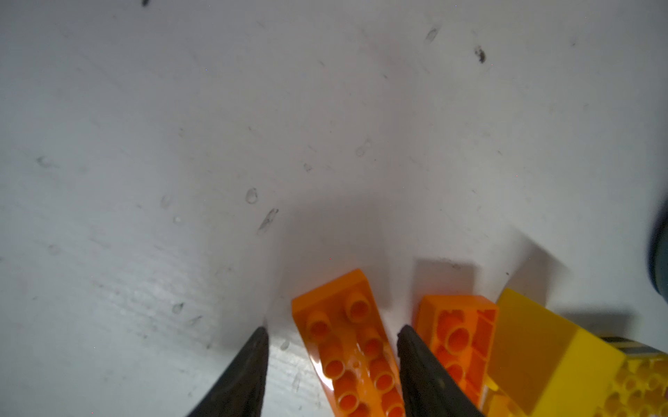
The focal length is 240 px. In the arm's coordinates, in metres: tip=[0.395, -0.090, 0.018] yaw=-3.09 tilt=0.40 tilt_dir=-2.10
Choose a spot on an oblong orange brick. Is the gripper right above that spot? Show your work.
Oblong orange brick: at (347, 343)
Where the gripper would land: (330, 339)
Gap right in the image ≈ 0.007 m
Gap up in the image ≈ -0.002 m
Image right, in the arm's axes = (cos(yaw), sin(yaw)) = (cos(-3.09), sin(-3.09)) = (-0.999, -0.052)
Image up, in the arm's axes = (-sin(yaw), cos(yaw)) = (0.052, -0.999)
Move = gap right × image right + gap up × image up = 0.007 × (-0.999, -0.052) + (-0.002) × (0.052, -0.999) = (-0.007, 0.002) m
Goal = tip + move = (0.395, -0.090) + (-0.007, 0.002) = (0.388, -0.088) m
Distance to move = √((-0.007)² + 0.002²) = 0.007 m
Lined up (within 0.02 m)? 0.007 < 0.02, so yes
